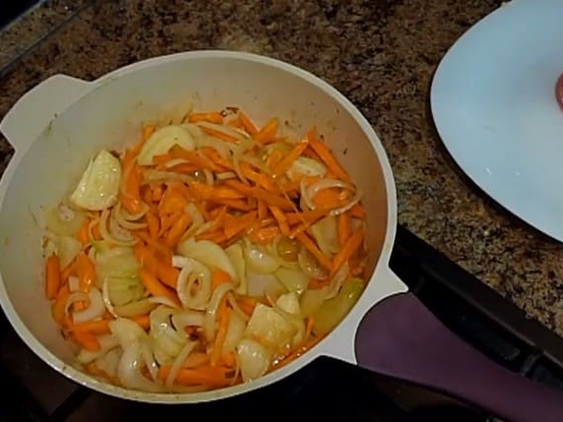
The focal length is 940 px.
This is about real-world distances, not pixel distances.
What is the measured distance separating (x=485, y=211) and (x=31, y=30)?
1.57ft

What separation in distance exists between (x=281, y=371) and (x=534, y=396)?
0.17 meters

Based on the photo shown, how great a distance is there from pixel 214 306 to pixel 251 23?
338mm

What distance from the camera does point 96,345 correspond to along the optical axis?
0.72 metres

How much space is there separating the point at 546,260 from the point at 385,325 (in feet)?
0.67

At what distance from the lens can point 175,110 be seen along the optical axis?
84 centimetres

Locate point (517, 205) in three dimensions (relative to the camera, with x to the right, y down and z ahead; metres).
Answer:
(0.19, 0.00, 0.77)

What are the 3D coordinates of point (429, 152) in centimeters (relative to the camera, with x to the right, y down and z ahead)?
(13, -5, 83)

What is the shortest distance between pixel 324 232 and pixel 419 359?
0.54 ft

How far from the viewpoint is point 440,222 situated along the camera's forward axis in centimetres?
79

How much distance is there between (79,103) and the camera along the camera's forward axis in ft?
2.55

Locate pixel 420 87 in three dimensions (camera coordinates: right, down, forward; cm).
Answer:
(13, -11, 87)

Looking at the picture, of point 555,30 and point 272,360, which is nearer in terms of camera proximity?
point 272,360

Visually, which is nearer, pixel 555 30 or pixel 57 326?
pixel 57 326

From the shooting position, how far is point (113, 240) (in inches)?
30.3

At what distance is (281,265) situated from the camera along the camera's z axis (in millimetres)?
756

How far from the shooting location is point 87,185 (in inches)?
31.5

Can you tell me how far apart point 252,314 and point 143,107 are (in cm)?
23

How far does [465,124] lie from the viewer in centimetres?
82

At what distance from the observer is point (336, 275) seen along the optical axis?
0.72 metres
